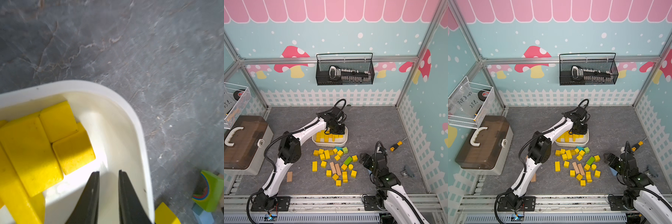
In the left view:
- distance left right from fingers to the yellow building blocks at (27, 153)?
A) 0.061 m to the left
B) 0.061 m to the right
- A
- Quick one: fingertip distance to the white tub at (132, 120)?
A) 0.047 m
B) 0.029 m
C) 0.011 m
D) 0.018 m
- A
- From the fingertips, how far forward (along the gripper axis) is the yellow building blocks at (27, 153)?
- 0.009 m
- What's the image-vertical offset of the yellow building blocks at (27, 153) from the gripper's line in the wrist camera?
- 0.016 m up
